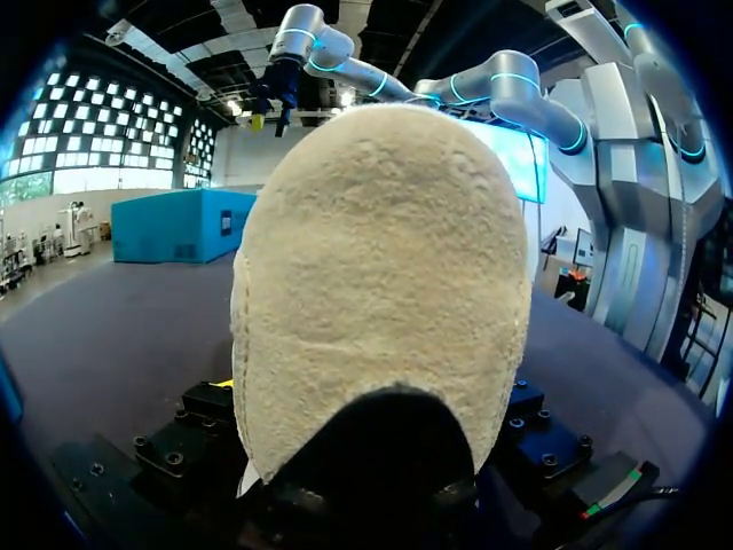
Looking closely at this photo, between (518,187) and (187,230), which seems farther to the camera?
(518,187)

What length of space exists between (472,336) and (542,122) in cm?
61.3

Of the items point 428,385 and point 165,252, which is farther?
point 165,252

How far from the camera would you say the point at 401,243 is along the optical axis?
0.140 feet

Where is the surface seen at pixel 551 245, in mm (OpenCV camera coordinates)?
(2339, -438, 2345)

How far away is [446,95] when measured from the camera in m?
0.544

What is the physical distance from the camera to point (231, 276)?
0.327 m

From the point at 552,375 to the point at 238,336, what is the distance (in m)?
0.218

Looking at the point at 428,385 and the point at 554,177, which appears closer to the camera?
the point at 428,385

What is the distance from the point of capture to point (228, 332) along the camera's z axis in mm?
181

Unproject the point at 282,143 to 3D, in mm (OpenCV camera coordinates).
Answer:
(-2217, -3706, 5542)

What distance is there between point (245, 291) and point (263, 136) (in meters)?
7.152

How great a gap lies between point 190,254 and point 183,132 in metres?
6.477

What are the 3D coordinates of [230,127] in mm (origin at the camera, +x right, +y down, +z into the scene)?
(-3776, -4328, 5075)

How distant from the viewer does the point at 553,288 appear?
83.91 inches

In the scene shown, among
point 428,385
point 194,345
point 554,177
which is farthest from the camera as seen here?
point 554,177

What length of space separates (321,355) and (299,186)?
32 mm

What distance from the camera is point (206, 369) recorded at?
5.16 inches

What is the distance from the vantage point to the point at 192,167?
4.646 meters

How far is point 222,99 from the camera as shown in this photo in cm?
385.6

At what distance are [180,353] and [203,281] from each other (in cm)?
18.8

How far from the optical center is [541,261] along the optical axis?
247.5cm

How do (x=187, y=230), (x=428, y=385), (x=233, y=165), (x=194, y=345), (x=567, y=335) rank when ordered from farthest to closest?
(x=233, y=165) → (x=187, y=230) → (x=567, y=335) → (x=194, y=345) → (x=428, y=385)
